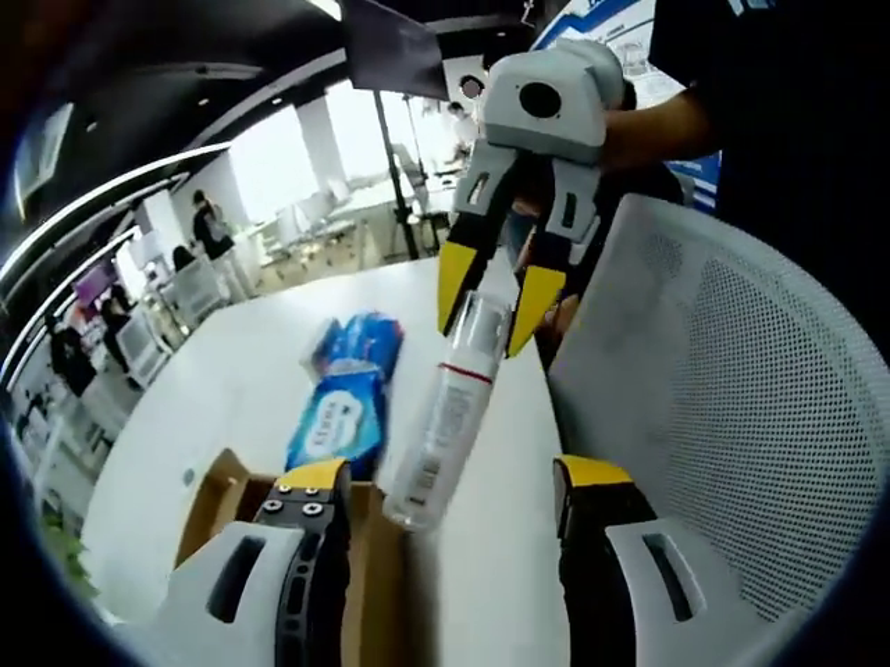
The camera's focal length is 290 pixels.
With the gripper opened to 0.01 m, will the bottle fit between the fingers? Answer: no
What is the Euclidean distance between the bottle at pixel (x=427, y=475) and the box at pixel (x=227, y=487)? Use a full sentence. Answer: The distance of the bottle at pixel (x=427, y=475) from the box at pixel (x=227, y=487) is about 0.345 m.
